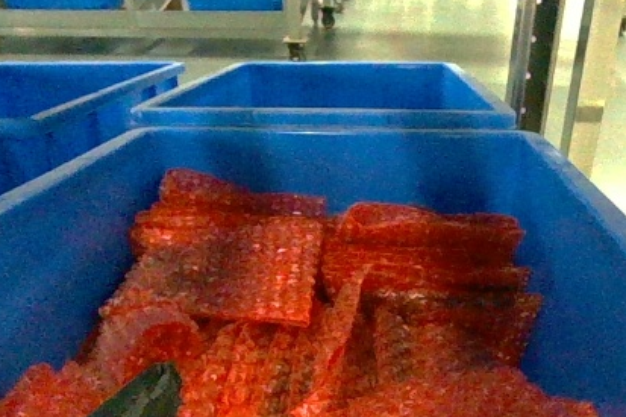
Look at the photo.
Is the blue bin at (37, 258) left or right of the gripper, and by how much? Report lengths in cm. 20.5 centimetres left
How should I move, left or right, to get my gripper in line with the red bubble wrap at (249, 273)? Left
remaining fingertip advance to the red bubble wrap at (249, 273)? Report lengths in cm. 26.6 centimetres
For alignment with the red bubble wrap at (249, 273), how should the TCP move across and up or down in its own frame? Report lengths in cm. 9.1 centimetres left / 15.4 centimetres down
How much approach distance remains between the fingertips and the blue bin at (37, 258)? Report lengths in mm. 224 millimetres
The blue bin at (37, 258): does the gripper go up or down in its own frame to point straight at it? Down
